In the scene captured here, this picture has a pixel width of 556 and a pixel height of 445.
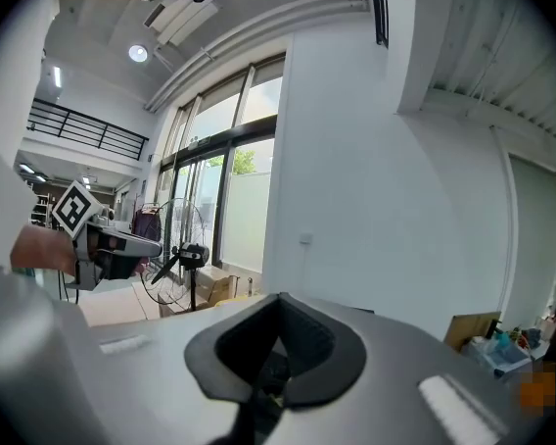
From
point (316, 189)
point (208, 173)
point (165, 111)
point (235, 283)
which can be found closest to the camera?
point (316, 189)

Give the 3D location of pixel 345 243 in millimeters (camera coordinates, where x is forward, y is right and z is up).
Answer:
(1078, 511, -160)

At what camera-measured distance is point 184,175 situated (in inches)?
102.00

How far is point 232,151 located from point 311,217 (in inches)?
63.77

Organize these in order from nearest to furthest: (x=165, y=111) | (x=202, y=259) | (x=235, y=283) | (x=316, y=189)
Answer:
(x=202, y=259), (x=316, y=189), (x=235, y=283), (x=165, y=111)

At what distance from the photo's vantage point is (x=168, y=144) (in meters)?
3.124

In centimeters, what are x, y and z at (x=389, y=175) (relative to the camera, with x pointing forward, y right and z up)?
(96.6, 85.0, 35.6)

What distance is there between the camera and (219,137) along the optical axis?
2097 millimetres

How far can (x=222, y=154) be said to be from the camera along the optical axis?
7.083 feet

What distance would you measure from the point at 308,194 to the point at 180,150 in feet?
9.831

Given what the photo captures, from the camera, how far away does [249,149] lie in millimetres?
1970

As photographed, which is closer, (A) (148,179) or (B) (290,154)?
(B) (290,154)

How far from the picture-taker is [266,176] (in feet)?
5.844

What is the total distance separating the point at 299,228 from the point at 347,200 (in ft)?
1.467

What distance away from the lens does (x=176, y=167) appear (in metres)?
2.728

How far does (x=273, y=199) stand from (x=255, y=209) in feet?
1.717

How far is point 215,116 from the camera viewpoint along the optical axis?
241.6 cm

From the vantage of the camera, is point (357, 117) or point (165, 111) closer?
point (357, 117)

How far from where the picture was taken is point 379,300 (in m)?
0.931

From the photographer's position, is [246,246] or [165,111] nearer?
[246,246]

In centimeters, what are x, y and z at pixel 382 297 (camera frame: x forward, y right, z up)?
(92.5, 78.6, -56.4)

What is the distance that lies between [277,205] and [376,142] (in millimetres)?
998

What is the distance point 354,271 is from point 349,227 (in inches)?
13.29
